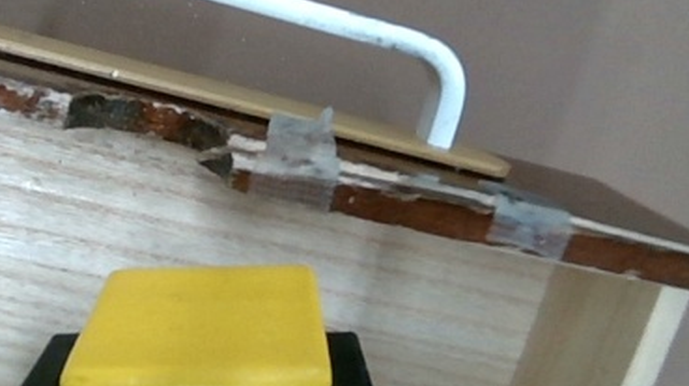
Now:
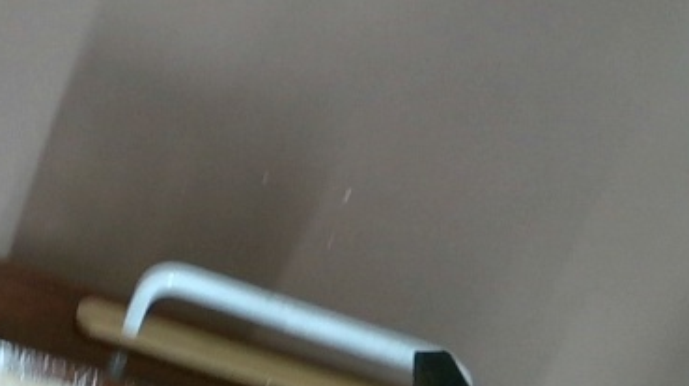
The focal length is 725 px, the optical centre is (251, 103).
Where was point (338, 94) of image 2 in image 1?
out of view
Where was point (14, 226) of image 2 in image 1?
out of view
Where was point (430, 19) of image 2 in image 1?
out of view
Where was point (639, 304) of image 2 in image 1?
out of view
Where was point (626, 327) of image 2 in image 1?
out of view
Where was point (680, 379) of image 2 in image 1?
out of view
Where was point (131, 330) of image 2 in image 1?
out of view
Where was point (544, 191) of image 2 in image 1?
out of view
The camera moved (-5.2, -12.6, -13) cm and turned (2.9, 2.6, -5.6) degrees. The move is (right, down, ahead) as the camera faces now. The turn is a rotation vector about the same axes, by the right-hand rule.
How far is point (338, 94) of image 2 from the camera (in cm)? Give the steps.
Match in image 1: out of view, so can't triangulate
Depth ≈ 45.1 cm
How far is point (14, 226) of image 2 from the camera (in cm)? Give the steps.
Match in image 1: out of view, so can't triangulate
Depth ≈ 45.1 cm
